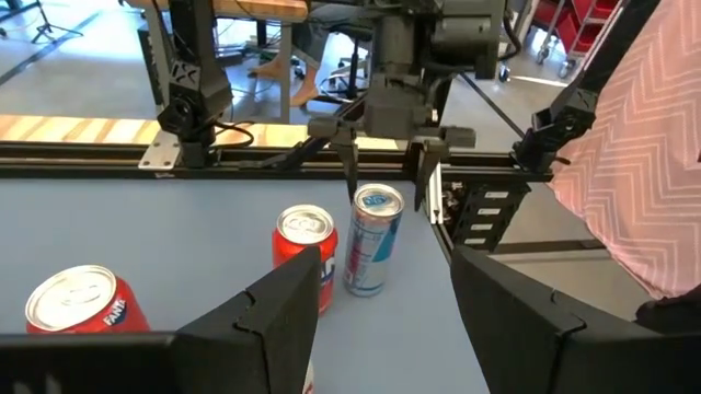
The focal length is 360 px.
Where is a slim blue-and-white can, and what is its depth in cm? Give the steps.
Pixel: (375, 240)
Endpoints: (349, 236), (393, 244)
Span in the image = sqrt((393 - 349)^2 + (244 - 236)^2) = 45 px
Real span ≈ 4.9 cm
Distance from the camera = focal length * real span / span in the image = 360 * 4.9 / 45 = 39.2 cm
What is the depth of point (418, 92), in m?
0.37
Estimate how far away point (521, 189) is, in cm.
67.9
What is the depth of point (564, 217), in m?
2.17
